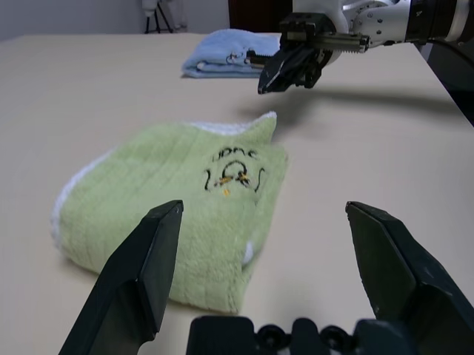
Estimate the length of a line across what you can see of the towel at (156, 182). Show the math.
Actual span ≈ 16.3 cm
Endpoints: (95, 160), (270, 223)
Span in pixels = √((270 - 95)² + (223 - 160)²) = 186 px
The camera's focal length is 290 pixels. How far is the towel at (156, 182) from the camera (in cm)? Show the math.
Distance from the camera = focal length × actual span / span in pixels = 290 × 16.3 / 186 = 25.4 cm
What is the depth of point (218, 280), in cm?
18.7
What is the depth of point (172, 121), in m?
0.39
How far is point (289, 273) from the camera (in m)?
0.20
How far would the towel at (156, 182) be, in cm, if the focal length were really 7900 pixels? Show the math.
Distance from the camera = focal length × actual span / span in pixels = 7900 × 16.3 / 186 = 692.3 cm
